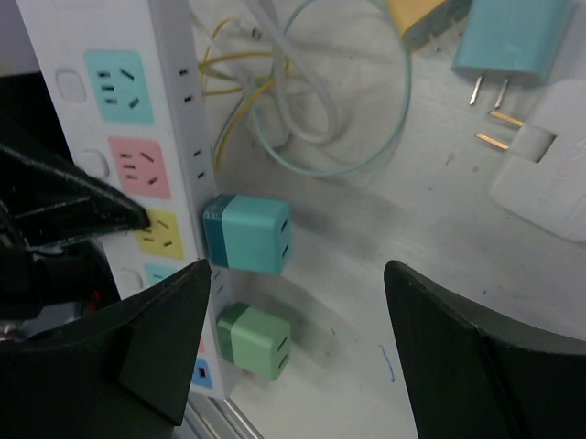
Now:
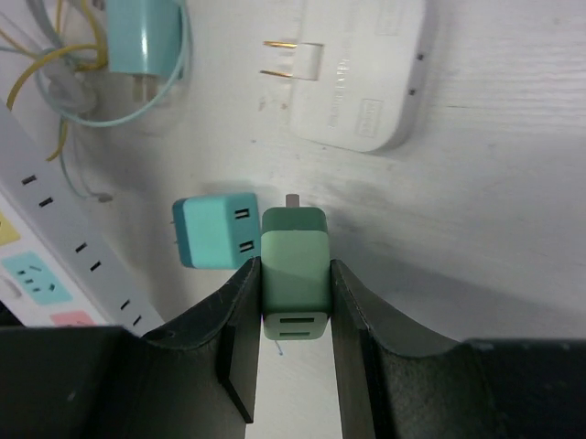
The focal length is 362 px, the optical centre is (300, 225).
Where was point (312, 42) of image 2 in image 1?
[545, 129]
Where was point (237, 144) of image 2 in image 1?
[409, 185]
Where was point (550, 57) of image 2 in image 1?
out of view
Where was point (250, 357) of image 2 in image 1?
on the gripper
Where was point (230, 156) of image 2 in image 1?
[396, 193]
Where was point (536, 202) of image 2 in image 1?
out of view
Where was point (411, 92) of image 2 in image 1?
out of view
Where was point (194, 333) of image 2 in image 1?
on the gripper
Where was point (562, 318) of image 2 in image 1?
out of view
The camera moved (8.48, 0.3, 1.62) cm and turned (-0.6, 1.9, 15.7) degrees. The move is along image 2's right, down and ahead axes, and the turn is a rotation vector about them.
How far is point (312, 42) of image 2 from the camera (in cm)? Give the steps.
In image 1: (545, 129)
Lens distortion: small
Without the rotation = (545, 129) rotated by (0.6, -1.9, -15.7) degrees = (494, 67)
Shift in x = 494 - 312 = 182 px
Pixels from centre = 494 - 300 = 194 px
Depth = (focal length * move right - pixels from centre * move ahead) / shift = (362 * 8.48 - 194 * 1.62) / 182 = (3069.76 - 314.28) / 182 = 2755.48 / 182 = 15.1 cm
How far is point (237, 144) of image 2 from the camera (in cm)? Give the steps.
In image 1: (409, 185)
Lens distortion: small
Without the rotation = (409, 185) rotated by (0.6, -1.9, -15.7) degrees = (381, 155)
Shift in x = 381 - 237 = 144 px
Pixels from centre = 381 - 300 = 81 px
Depth = (focal length * move right - pixels from centre * move ahead) / shift = (362 * 8.48 - 81 * 1.62) / 144 = (3069.76 - 131.22) / 144 = 2938.54 / 144 = 20.4 cm
